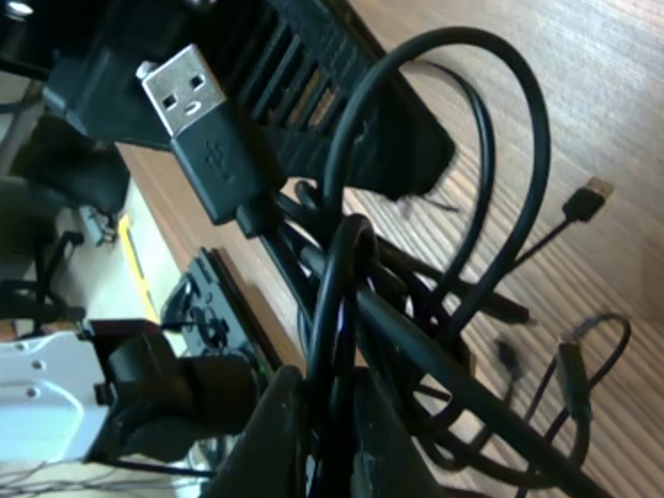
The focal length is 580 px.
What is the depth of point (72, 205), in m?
2.39
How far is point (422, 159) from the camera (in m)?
0.13
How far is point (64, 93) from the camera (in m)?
0.13
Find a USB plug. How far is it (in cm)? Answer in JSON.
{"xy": [221, 148], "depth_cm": 11.2}
